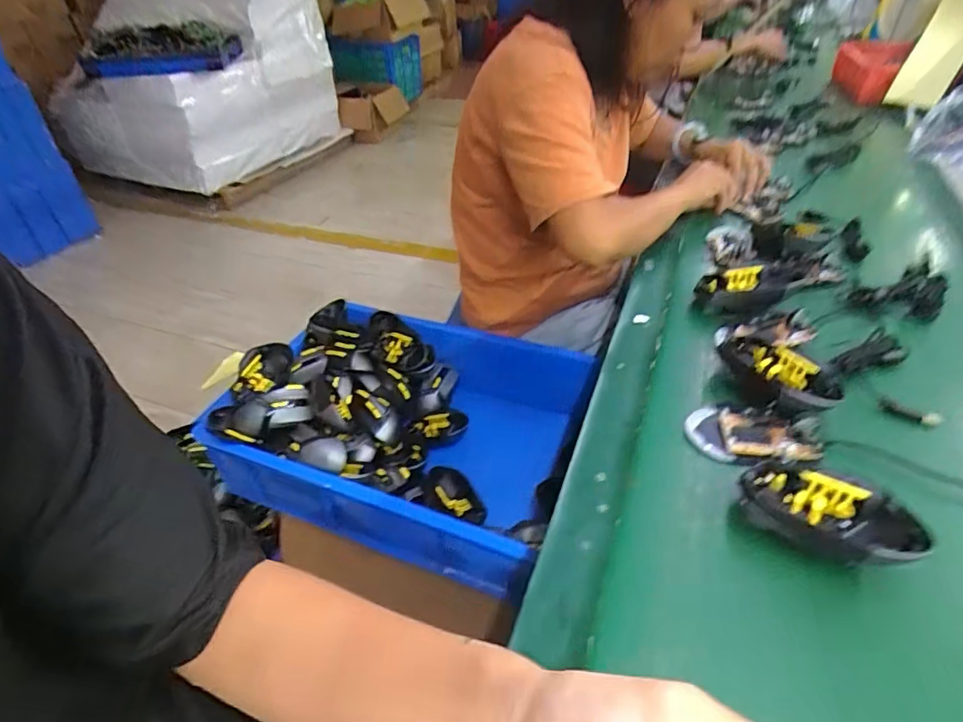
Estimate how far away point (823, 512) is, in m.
0.375
